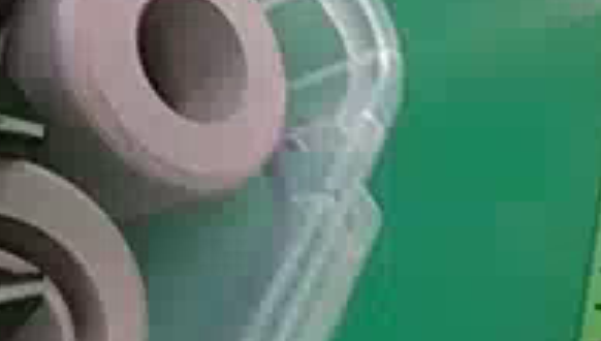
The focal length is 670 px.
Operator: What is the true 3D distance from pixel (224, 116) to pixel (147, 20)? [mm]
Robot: 48 millimeters
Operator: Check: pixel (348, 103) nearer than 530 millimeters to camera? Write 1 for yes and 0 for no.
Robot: 1
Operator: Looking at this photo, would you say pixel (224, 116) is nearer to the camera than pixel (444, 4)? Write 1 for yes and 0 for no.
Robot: 1
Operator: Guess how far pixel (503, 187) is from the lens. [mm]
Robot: 626 millimeters
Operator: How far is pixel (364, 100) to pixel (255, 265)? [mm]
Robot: 81 millimeters
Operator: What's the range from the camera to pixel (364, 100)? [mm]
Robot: 260 millimeters
